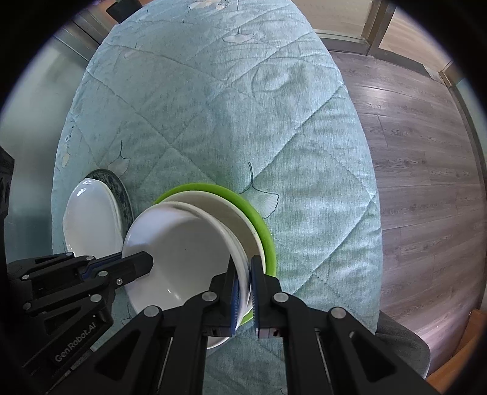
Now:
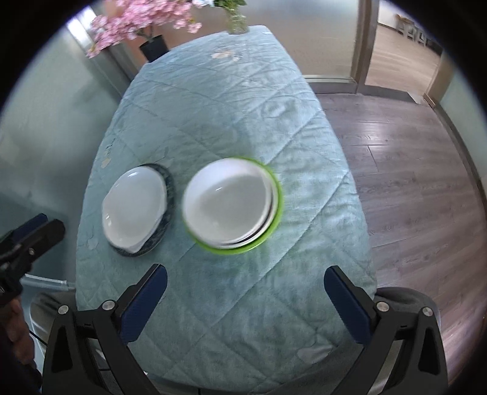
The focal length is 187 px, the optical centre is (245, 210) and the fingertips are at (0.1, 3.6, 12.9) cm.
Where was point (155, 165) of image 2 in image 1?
[108, 172]
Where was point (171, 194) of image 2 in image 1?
[128, 218]
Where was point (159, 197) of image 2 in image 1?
[114, 225]
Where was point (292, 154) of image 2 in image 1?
[297, 160]
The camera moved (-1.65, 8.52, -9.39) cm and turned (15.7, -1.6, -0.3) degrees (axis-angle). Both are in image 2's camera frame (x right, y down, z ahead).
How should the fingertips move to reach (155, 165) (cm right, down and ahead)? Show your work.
Match in image 1: (108, 172)
Lens distortion: noticeable, but triangulation still works here
With the camera's turn undone = (108, 172) rotated by (-15.7, 1.6, 0.3) degrees = (118, 223)
Parallax in y = 223 - 165 = 58 px
Pixels from centre = 223 - 210 = 13 px
Depth = (focal length × move down - pixels from centre × move ahead) / parallax = (187 × 8.52 - 13 × (-9.39)) / 58 = (1593.24 - (-122.07)) / 58 = 1715.31 / 58 = 29.6 cm
Right of the camera ≈ -15.7 cm
Down from the camera ≈ -7.8 cm
Offset = (right, down, depth) - fingertips = (-15.7, -7.8, 29.6) - (0.1, 3.6, 12.9) = (-15.8, -11.4, 16.7) cm
Between the fingers? no
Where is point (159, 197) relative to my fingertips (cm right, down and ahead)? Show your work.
Match in image 1: (114, 225)
Lens distortion: noticeable, but triangulation still works here
With the camera's turn undone = (114, 225) rotated by (-15.7, 1.6, 0.3) degrees = (114, 278)
Parallax in y = 278 - 197 = 81 px
Pixels from centre = 278 - 210 = 68 px
Depth = (focal length × move down - pixels from centre × move ahead) / parallax = (187 × 8.52 - 68 × (-9.39)) / 81 = (1593.24 - (-638.52)) / 81 = 2231.76 / 81 = 27.6 cm
Right of the camera ≈ -13.5 cm
Down from the camera ≈ -2.1 cm
Offset = (right, down, depth) - fingertips = (-13.5, -2.1, 27.6) - (0.1, 3.6, 12.9) = (-13.6, -5.7, 14.7) cm
Between the fingers? no
